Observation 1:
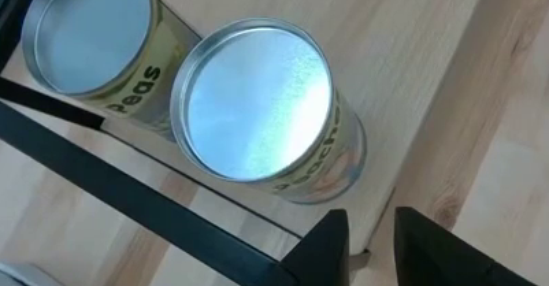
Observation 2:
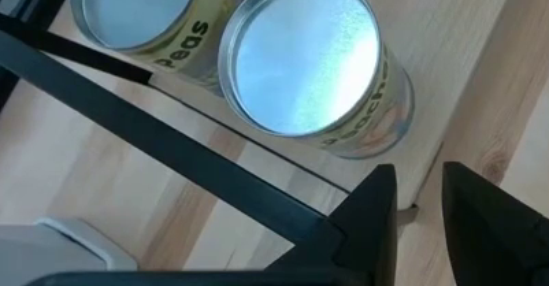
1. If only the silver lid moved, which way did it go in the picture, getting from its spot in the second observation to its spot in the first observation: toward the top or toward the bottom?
Toward the bottom.
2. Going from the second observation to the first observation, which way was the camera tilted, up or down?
Up.
